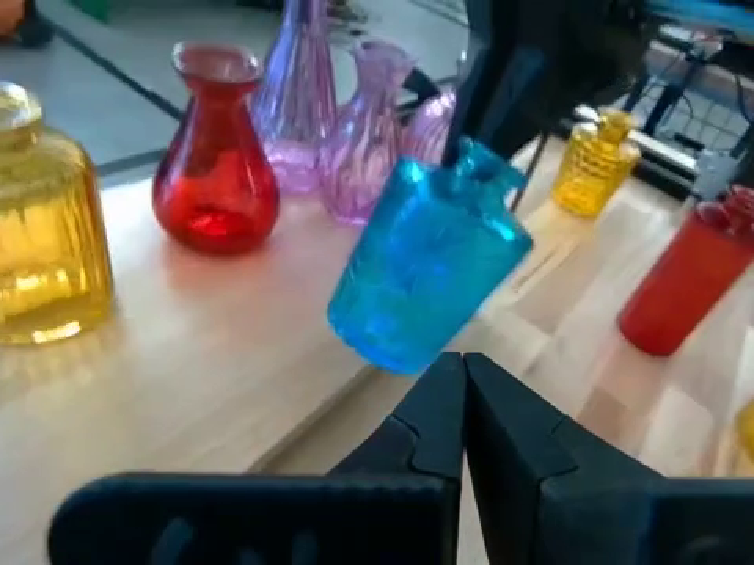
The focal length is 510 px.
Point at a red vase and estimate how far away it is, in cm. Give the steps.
Location: (214, 182)
Opposite edges: (215, 44), (215, 251)
Span in pixels = 251 − 44 = 207 px
Physical span ≈ 10.4 cm
Distance from the camera = focal length × physical span / span in pixels = 510 × 10.4 / 207 = 25.6 cm
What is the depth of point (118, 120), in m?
2.004
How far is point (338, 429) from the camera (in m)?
0.275
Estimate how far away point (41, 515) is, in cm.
17.4
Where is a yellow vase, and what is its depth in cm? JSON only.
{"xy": [7, 203], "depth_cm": 17.7}
